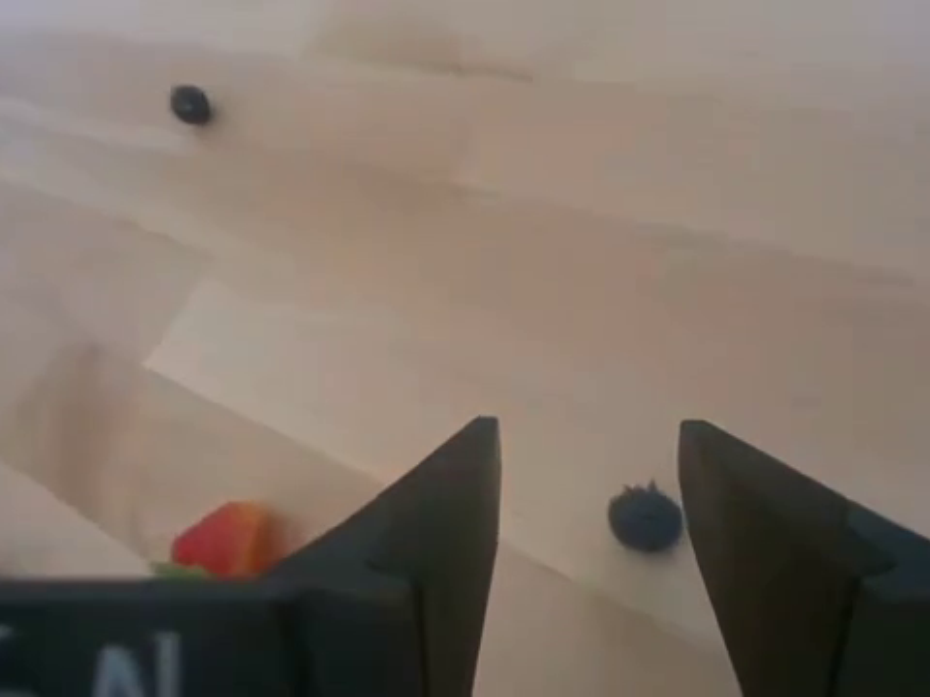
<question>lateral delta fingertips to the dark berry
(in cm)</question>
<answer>1 cm right</answer>
